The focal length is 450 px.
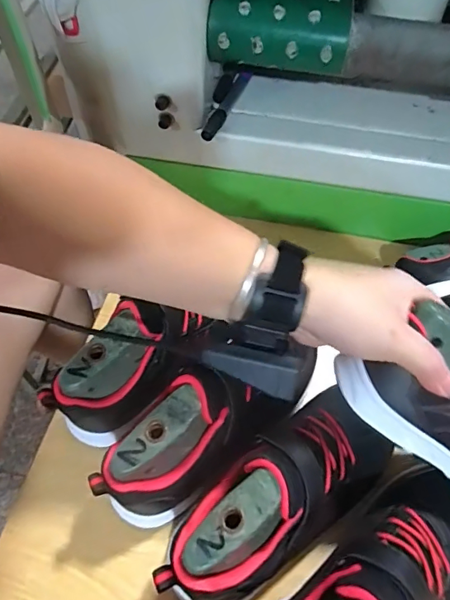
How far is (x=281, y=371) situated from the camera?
308mm

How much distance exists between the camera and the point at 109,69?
445 mm

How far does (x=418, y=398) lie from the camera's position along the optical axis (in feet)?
1.021

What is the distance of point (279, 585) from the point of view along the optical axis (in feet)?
1.248

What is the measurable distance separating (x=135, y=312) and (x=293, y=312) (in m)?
0.155

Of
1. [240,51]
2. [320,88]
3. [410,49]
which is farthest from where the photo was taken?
[320,88]

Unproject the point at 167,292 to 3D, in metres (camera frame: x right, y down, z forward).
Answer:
(-0.037, -0.009, 0.302)

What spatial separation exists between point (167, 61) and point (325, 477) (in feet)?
1.373

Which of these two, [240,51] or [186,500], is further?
[240,51]

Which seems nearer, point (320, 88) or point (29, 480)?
point (29, 480)

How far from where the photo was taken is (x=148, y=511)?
37.9cm

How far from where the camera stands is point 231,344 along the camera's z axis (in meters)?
0.310

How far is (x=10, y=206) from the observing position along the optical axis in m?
0.245

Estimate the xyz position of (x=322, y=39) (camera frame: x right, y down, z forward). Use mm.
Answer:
(99, -265, 413)

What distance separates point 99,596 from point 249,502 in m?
0.157

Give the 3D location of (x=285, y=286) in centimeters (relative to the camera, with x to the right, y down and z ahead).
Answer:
(4.0, -1.2, 28.4)

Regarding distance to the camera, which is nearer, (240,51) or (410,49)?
(410,49)

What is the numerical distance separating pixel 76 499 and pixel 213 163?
364 millimetres

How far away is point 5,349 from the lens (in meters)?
0.484

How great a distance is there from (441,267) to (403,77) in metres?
0.202

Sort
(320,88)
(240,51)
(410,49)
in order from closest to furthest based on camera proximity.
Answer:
(410,49) < (240,51) < (320,88)

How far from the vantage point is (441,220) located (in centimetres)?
51.5

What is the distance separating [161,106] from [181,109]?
0.070ft
